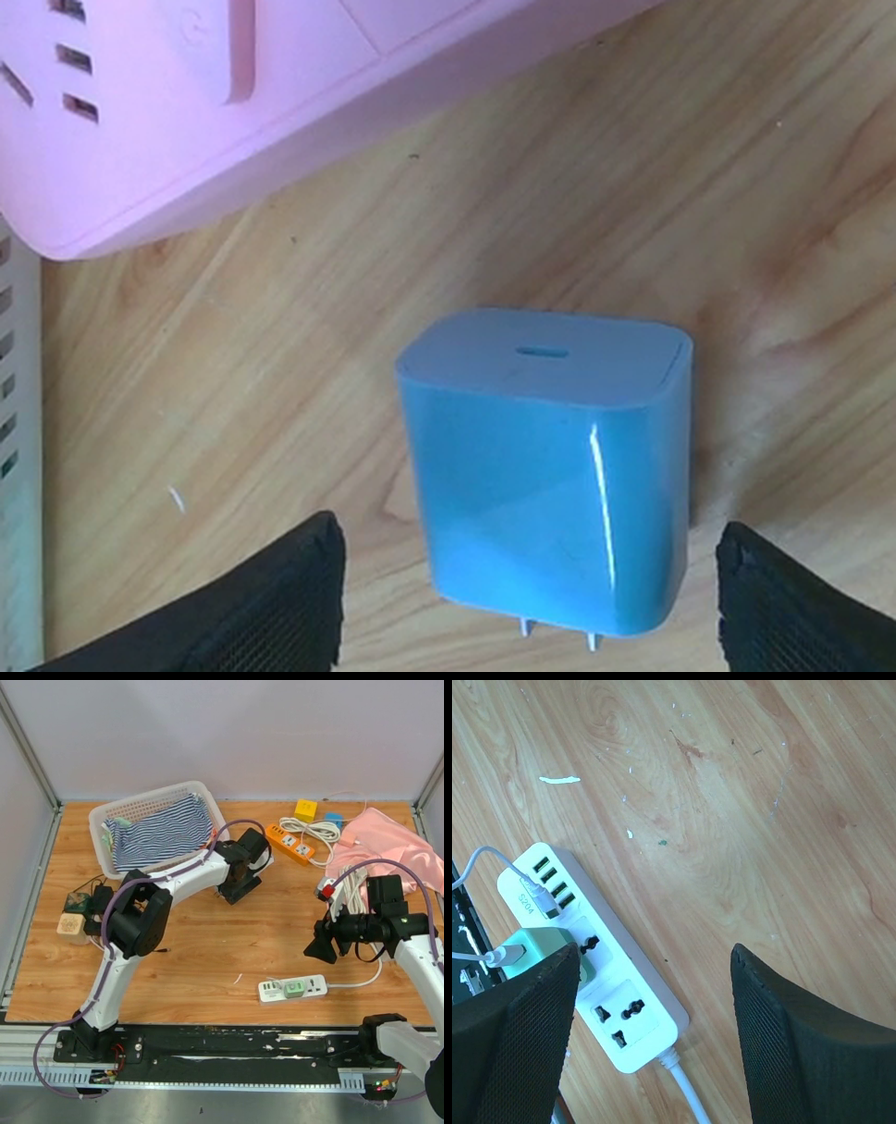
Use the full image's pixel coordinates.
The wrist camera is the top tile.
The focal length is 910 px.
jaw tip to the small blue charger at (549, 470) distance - 2.6 cm
